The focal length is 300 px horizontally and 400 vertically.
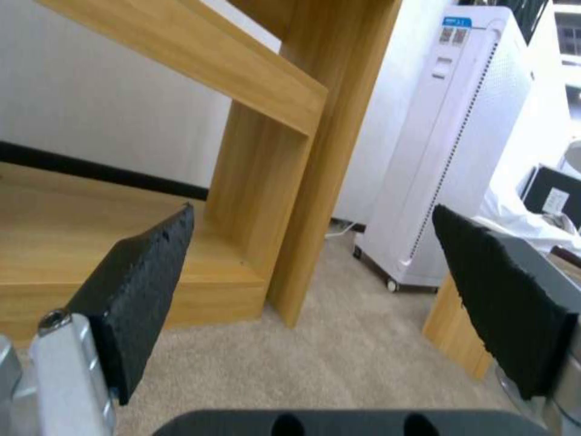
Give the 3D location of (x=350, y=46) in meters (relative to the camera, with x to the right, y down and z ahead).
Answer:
(0.149, -0.321, 0.727)

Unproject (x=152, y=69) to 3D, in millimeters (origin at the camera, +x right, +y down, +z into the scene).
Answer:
(-473, -381, 996)

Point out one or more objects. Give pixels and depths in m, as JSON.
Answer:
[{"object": "white wheeled appliance", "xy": [448, 152], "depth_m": 1.258}]

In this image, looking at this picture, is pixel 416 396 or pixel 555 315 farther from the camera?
pixel 416 396

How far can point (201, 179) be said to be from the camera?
1.240 metres

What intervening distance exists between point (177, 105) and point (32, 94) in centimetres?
40.9

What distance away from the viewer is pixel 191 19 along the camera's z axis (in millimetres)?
461

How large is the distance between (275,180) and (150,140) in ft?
1.898

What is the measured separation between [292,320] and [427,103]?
101.7 cm

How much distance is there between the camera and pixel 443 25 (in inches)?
51.51

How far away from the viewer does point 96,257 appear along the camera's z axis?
558 mm

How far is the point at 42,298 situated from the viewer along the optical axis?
463 mm

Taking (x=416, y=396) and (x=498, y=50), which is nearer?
(x=416, y=396)

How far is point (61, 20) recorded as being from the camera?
82.7cm

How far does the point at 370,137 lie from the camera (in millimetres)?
1843

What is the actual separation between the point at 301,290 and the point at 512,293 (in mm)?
723

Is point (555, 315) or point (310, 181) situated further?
point (310, 181)

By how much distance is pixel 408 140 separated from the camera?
4.595 ft
